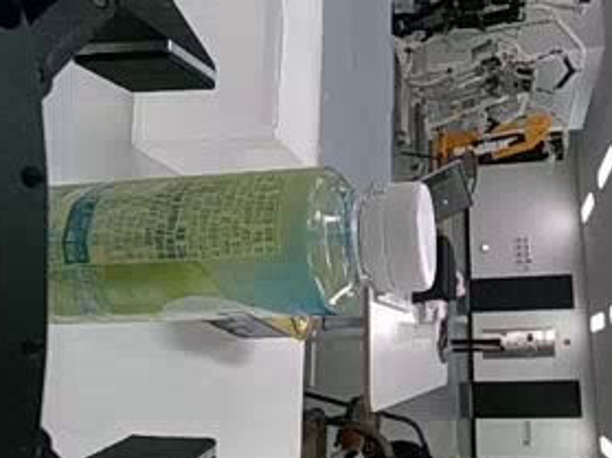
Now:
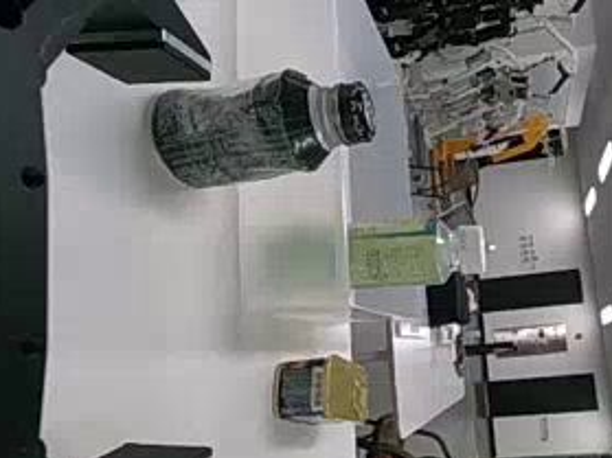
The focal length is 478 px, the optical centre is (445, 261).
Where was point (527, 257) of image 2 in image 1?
[520, 259]
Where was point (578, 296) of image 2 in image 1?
[569, 302]
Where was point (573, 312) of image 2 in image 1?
[563, 317]
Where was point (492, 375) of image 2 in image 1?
[477, 376]
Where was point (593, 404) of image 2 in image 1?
[577, 411]
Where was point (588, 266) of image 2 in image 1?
[582, 272]
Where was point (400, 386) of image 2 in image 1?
[374, 354]
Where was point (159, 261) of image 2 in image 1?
out of view
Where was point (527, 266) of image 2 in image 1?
[520, 268]
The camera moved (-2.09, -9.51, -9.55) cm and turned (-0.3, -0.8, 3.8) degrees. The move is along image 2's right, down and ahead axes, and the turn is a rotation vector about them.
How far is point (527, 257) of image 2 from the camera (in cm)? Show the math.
Match in image 1: (520, 259)
Lens distortion: small
Corrected for the turn = (520, 259) rotated by (0.3, 0.8, -3.8) degrees = (526, 251)
Disparity in y = 251 - 257 = -6 px, too small to triangulate
Estimated depth ≈ 663.9 cm
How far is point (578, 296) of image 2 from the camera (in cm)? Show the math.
Match in image 1: (569, 302)
Lens distortion: small
Corrected for the turn = (569, 302) rotated by (0.3, 0.8, -3.8) degrees = (578, 291)
Disparity in y = 291 - 296 = -5 px, too small to triangulate
Estimated depth ≈ 649.8 cm
